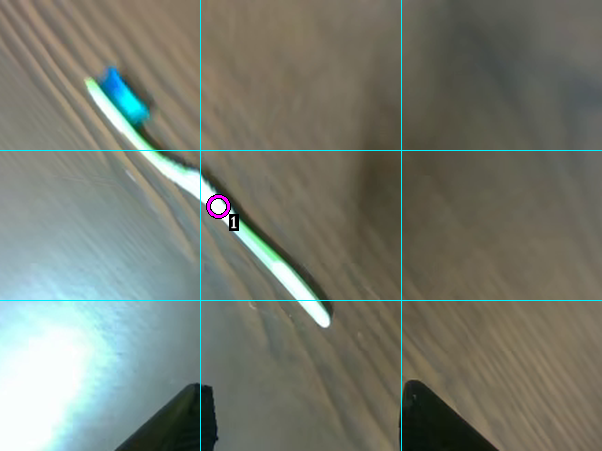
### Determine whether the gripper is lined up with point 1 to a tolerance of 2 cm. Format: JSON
{"estimate": false}

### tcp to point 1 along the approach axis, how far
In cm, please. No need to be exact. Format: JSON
{"estimate_cm": 17}

